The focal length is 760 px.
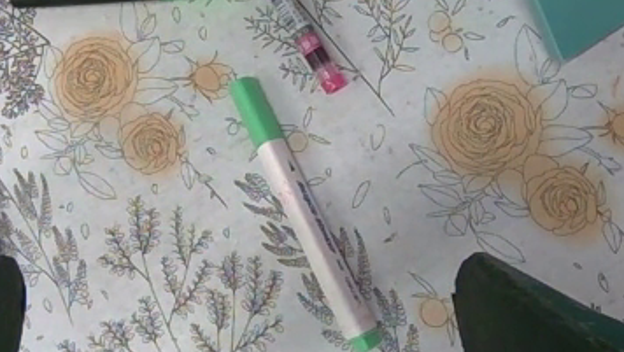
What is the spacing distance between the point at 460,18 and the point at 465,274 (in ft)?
0.64

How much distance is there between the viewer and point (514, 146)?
31.2 cm

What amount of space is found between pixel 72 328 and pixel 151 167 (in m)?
0.08

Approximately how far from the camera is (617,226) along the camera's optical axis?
30.4cm

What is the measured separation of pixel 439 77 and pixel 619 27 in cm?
7.1

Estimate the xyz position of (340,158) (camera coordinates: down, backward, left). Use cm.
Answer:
(-0.7, -31.9, -1.1)

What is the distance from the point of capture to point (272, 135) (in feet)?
1.03

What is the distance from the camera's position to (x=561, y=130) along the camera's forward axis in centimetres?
31.0

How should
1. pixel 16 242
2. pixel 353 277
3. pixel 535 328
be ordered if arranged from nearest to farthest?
pixel 535 328 < pixel 353 277 < pixel 16 242

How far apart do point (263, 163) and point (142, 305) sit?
0.263ft

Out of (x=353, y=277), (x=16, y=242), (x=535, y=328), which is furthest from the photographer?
(x=16, y=242)

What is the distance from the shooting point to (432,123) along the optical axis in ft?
1.04

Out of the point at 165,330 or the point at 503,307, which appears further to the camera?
the point at 165,330

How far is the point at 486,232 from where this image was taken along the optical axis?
30.9cm

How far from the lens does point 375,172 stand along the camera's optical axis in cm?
31.7

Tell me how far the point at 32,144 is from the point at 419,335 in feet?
0.62

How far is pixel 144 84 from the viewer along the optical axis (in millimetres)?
333

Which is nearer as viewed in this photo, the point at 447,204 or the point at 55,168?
the point at 447,204

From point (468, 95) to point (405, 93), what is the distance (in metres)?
0.03

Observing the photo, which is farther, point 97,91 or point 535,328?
point 97,91

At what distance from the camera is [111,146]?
332 mm

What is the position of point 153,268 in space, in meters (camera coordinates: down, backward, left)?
(0.040, -0.322, 0.069)

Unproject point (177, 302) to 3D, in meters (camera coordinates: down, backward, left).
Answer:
(0.054, -0.319, 0.058)
